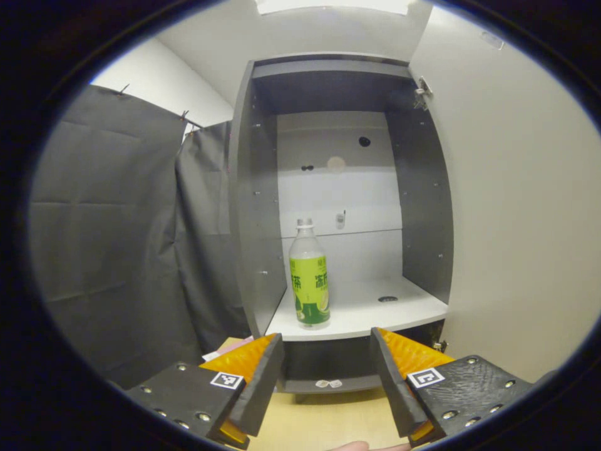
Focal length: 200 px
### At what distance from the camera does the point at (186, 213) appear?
around 38.1 in

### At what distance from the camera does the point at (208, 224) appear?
around 37.8 in

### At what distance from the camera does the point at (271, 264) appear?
around 17.7 in

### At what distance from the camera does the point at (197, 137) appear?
around 41.5 in

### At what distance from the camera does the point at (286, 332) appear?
around 12.7 in

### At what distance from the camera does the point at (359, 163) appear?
around 22.1 in

